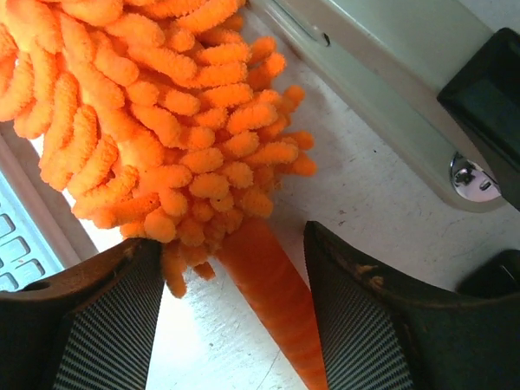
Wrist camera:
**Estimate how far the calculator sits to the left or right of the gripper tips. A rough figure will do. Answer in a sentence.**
The arm's lateral step to align the jaws with the calculator is 9 cm left.

